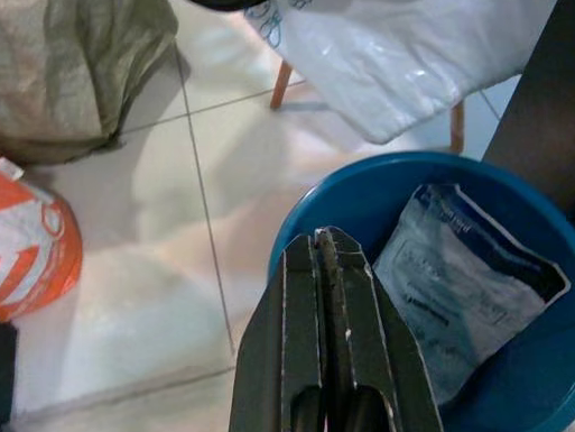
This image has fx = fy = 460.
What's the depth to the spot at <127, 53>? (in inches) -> 34.0
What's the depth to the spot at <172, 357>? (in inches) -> 28.6
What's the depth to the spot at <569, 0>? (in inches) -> 15.8
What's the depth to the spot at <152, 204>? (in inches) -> 33.7
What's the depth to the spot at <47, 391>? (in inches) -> 28.5
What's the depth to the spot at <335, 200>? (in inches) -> 19.8
